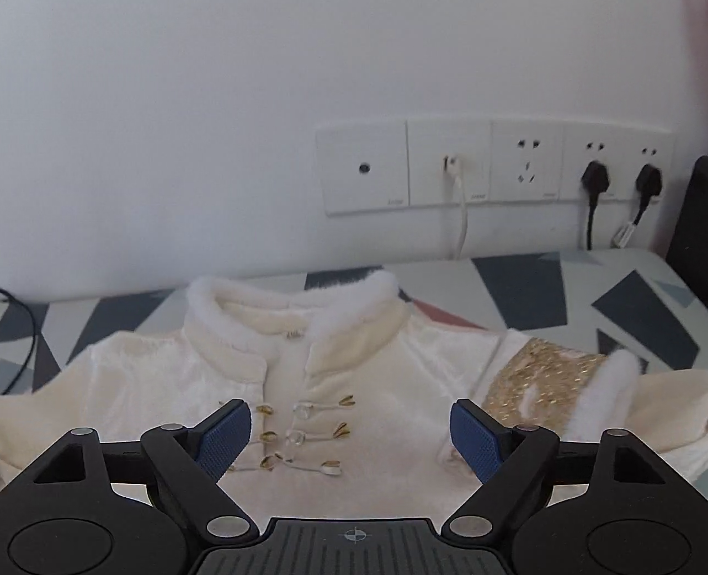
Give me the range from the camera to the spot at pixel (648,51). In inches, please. I'd estimate 12.0 in.
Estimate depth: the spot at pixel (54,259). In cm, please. 40.9 cm from the camera.
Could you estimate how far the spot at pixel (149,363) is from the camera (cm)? 30.7 cm or so.
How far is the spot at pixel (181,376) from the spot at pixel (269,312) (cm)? Looks like 8.9 cm.
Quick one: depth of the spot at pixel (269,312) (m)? Somewhere near 0.332 m.
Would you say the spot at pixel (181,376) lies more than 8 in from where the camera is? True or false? true
